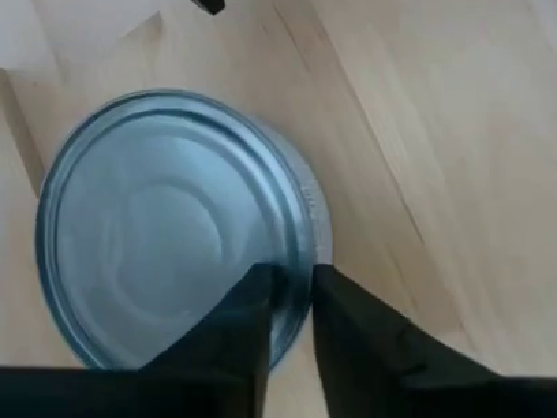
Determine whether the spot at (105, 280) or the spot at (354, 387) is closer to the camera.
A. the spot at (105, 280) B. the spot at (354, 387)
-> B.
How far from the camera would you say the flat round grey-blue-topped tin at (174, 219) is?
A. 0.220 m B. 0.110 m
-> B.
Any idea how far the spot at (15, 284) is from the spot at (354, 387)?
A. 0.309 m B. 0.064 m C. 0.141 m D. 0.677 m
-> C.
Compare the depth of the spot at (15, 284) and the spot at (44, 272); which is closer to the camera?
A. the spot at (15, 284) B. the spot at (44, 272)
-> B.
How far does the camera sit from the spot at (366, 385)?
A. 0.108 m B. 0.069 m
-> B.
